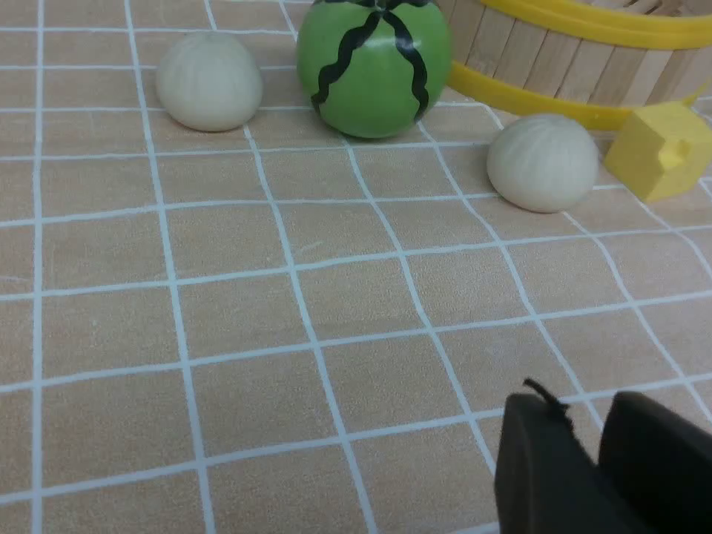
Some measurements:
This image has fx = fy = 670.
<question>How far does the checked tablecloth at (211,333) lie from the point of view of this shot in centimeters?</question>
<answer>24.6</answer>
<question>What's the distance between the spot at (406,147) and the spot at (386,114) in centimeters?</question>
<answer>3.3</answer>
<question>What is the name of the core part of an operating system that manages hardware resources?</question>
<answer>The kernel</answer>
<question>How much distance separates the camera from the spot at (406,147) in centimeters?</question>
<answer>35.1</answer>
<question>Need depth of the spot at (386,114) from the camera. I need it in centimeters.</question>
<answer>32.2</answer>
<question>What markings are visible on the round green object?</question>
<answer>It bears dark, wavy stripes.</answer>
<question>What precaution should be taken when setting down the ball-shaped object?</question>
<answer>Steady it so that it does not roll.</answer>
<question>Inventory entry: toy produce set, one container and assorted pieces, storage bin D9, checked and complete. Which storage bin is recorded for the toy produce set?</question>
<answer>The recorded storage bin is D9.</answer>
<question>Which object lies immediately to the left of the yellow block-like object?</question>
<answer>A pale, rounded object</answer>
